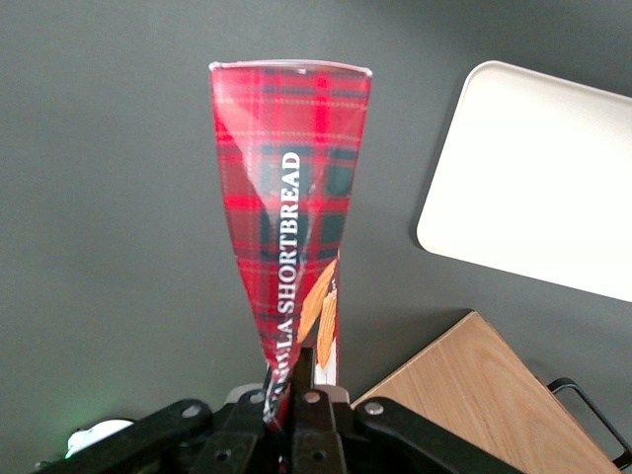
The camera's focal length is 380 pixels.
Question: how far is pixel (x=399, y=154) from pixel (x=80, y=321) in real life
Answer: About 562 millimetres, straight-line.

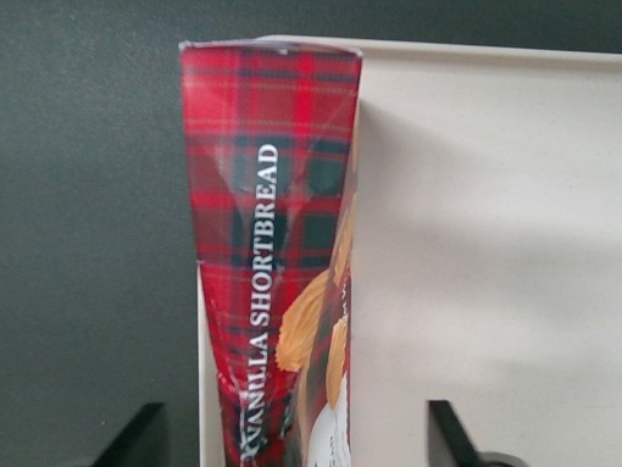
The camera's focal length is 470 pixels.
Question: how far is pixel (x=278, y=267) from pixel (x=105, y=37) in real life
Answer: About 160 millimetres, straight-line.

